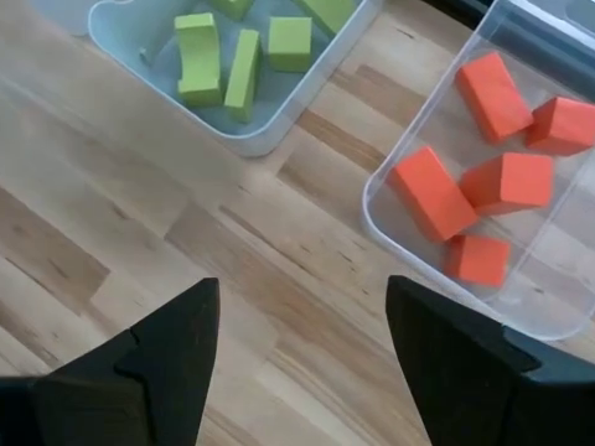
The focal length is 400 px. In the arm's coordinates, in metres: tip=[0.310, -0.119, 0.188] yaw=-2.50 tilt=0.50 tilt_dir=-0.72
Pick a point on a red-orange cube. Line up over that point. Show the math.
Red-orange cube: pixel (476, 262)
Where the gripper would land: (314, 281)
Offset right in the picture ~ 0.111 m
Offset up in the picture ~ 0.013 m
Picture right, in the arm's axes = (cos(yaw), sin(yaw)) = (cos(-2.50), sin(-2.50)) = (-0.801, -0.598)
Picture up, in the arm's axes = (-sin(yaw), cos(yaw)) = (0.598, -0.801)
Move = offset right * picture right + offset up * picture up = 0.111 * (-0.801, -0.598) + 0.013 * (0.598, -0.801) = (-0.081, -0.077) m
Goal = tip + move = (0.310, -0.119) + (-0.081, -0.077) = (0.229, -0.196) m
Distance to move = sqrt((-0.081)**2 + (-0.077)**2) = 0.112 m
Lined up before moving (within 0.02 m)? 0.112 >= 0.02, so no
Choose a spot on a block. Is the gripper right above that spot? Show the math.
Block: pixel (420, 181)
Where the gripper would land: (314, 281)
Offset right in the picture ~ 0.073 m
Offset up in the picture ~ 0.068 m
Picture right, in the arm's axes = (cos(yaw), sin(yaw)) = (cos(-2.50), sin(-2.50)) = (-0.801, -0.598)
Picture up, in the arm's axes = (-sin(yaw), cos(yaw)) = (0.598, -0.801)
Move = offset right * picture right + offset up * picture up = 0.073 * (-0.801, -0.598) + 0.068 * (0.598, -0.801) = (-0.018, -0.098) m
Goal = tip + move = (0.310, -0.119) + (-0.018, -0.098) = (0.292, -0.217) m
Distance to move = sqrt((-0.018)**2 + (-0.098)**2) = 0.100 m
Lined up (within 0.02 m)? 0.100 >= 0.02, so no
